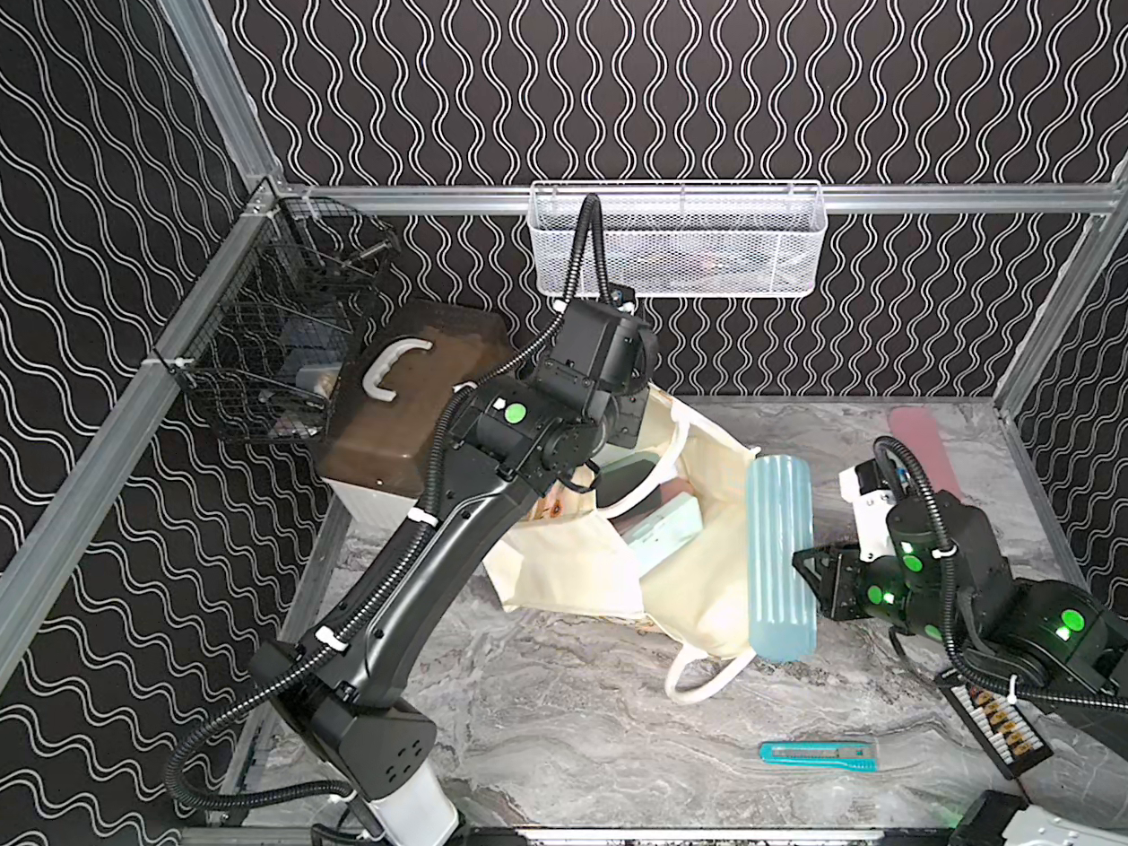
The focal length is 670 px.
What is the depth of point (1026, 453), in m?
1.22
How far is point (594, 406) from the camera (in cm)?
53.3
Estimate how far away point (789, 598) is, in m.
0.70
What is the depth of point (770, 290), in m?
0.93
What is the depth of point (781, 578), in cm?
70.8
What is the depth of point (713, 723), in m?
0.87
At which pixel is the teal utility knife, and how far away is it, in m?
(848, 754), 0.834 m
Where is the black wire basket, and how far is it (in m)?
(308, 268), 1.004 m
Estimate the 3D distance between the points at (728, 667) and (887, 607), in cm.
35.6
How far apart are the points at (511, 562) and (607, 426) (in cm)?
41.8
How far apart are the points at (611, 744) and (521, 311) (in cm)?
70.3
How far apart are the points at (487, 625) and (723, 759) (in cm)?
37.2
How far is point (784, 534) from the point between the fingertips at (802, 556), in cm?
3.0
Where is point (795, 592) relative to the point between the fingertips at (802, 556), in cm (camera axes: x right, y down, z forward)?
-0.8, 3.7, -0.3
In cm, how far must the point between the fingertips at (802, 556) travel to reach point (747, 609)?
8.8
